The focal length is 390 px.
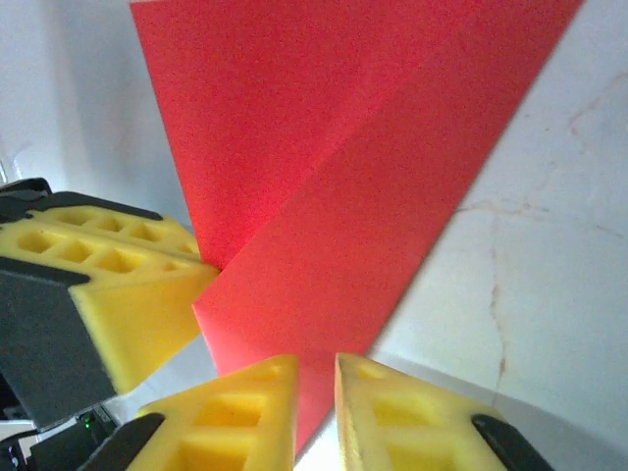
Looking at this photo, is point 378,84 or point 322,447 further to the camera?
point 322,447

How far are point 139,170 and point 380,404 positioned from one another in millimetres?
172

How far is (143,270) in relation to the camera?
0.350 ft

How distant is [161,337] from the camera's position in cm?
10.7

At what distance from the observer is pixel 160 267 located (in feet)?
0.360

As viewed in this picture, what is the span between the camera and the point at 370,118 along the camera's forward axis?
84 millimetres

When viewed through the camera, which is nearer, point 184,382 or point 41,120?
point 184,382

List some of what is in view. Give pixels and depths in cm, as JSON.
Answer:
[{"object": "flat red wing", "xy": [334, 196], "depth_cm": 9.2}]

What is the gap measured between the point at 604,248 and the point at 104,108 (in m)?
0.228

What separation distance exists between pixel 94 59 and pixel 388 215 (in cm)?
19.5

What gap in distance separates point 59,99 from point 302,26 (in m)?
0.253

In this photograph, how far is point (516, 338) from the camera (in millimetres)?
79

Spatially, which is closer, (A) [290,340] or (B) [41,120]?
(A) [290,340]

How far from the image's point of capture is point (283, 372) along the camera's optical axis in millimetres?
80

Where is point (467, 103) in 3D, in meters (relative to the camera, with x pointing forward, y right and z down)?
(0.073, 0.030, -0.025)

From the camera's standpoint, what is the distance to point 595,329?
0.069 m

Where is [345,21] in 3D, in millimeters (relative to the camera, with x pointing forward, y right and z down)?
(82, 7, -46)

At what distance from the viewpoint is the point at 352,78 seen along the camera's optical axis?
3.38 inches
